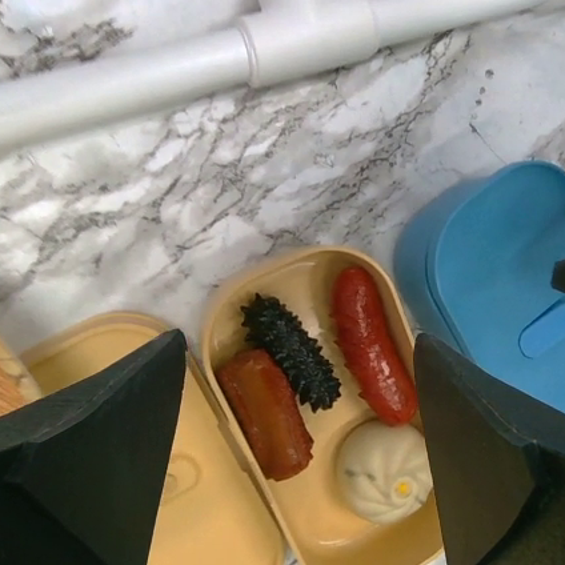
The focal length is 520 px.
Camera's view: is rightward or leftward the way to push the lid located at (216, 537) so it ends up touching the red sausage located at (364, 339)? rightward
If horizontal pixel positions are counted from the image's right edge, is the lid located at (216, 537)'s value larger or smaller than the gripper's? larger
